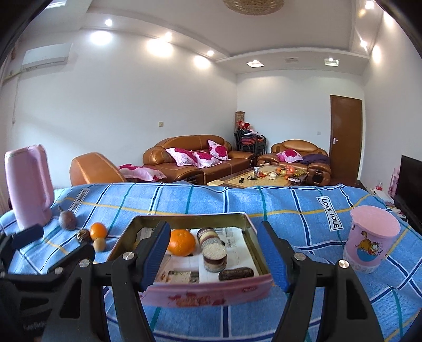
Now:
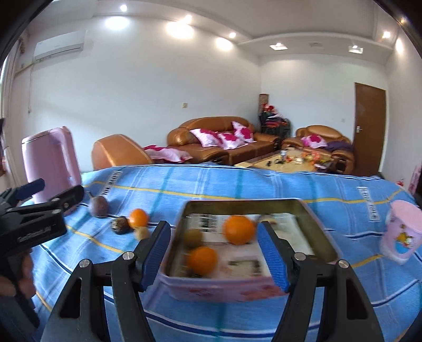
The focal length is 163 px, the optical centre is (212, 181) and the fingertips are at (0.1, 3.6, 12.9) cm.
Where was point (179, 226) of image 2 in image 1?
[126, 239]
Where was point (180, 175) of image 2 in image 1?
[137, 192]
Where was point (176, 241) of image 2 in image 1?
[122, 252]
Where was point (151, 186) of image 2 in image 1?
[112, 203]
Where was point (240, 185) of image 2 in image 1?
[190, 201]
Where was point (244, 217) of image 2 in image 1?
[188, 231]
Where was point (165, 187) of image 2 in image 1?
[124, 203]
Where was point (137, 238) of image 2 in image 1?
[95, 248]
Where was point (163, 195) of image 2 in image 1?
[122, 211]
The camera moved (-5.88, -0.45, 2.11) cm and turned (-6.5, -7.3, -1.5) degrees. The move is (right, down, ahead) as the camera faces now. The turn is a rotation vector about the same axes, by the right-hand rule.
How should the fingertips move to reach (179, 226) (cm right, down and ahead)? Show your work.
Same point in image 1: (126, 239)
Lens distortion: too large to triangulate
Estimated depth ≈ 21.6 cm
Right of the camera ≈ -4.7 cm
Down from the camera ≈ 6.4 cm
From the fingertips = (right, down, depth) - fingertips = (-4.7, 6.4, 21.6) - (0.1, 3.6, 12.9) = (-4.8, 2.8, 8.7) cm
Is that point where the fingertips would close? no
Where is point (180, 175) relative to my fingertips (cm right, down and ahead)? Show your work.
Same point in image 1: (137, 192)
Lens distortion: too large to triangulate
Estimated depth ≈ 35.1 cm
Right of the camera ≈ -7.1 cm
Down from the camera ≈ -1.4 cm
From the fingertips = (right, down, depth) - fingertips = (-7.1, -1.4, 35.1) - (0.1, 3.6, 12.9) = (-7.2, -5.0, 22.2) cm
Is that point where the fingertips would close? no
